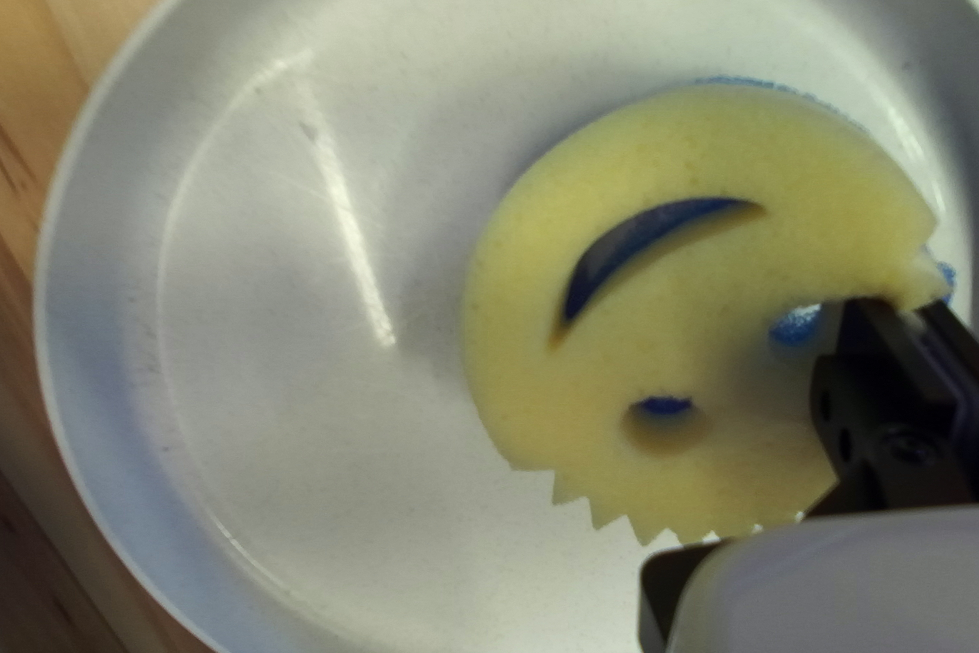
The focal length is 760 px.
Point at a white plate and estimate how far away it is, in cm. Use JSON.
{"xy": [242, 284], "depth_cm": 18.9}
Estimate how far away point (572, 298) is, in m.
0.154
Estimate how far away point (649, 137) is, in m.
0.136
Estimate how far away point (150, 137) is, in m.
0.165
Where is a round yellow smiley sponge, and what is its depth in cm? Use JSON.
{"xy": [643, 297], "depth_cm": 14.9}
